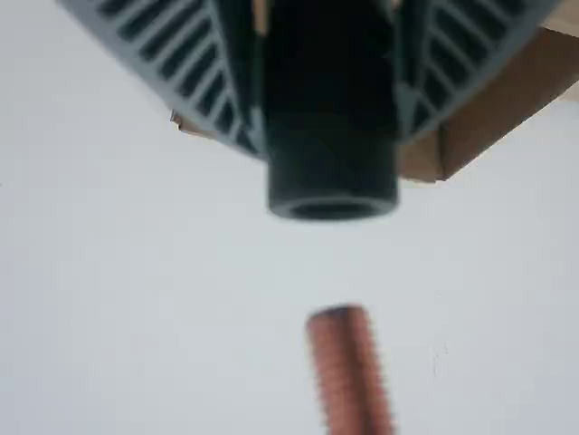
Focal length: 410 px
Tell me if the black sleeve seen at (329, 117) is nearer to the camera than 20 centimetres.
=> yep
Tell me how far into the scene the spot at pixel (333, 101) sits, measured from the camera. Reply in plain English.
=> It's roughly 7.3 centimetres from the lens.
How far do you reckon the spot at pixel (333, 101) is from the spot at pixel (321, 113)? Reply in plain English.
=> Best guess: 0.3 centimetres.
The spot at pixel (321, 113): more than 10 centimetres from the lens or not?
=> nope
